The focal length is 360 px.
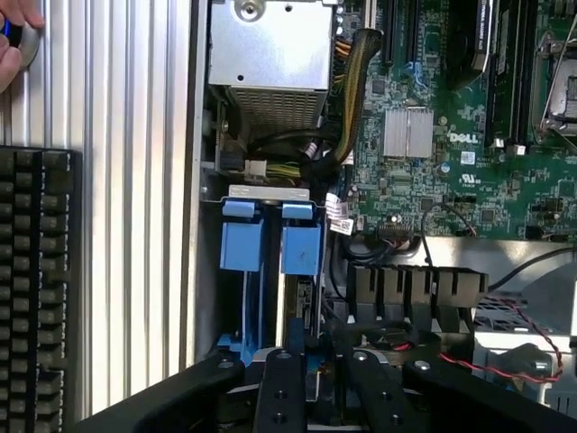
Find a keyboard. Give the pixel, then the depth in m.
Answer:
(36, 288), 0.329 m

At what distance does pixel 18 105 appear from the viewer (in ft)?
1.156

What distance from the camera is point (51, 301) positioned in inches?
12.87

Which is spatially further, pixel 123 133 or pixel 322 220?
pixel 123 133

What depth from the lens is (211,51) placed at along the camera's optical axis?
0.184m

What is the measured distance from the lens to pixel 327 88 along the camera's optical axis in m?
0.185

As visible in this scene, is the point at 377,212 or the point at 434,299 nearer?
the point at 434,299

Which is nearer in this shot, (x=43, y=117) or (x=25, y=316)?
(x=25, y=316)

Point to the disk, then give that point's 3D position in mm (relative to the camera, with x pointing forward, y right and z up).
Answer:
(299,303), at (204, 7, -48)

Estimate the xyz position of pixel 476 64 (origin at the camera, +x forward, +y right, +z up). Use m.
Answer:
(0.262, 0.140, 0.116)

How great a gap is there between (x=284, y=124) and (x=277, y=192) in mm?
93

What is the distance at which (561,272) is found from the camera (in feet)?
0.889

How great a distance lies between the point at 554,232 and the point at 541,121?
0.344 feet

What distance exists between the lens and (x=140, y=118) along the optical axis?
355mm

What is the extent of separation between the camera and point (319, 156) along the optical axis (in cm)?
33.7

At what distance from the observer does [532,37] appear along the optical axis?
1.054 ft

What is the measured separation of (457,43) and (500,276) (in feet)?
0.726

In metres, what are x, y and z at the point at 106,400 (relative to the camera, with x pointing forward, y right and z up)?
(0.370, -0.191, -0.190)

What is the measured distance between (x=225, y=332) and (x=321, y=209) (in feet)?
0.399
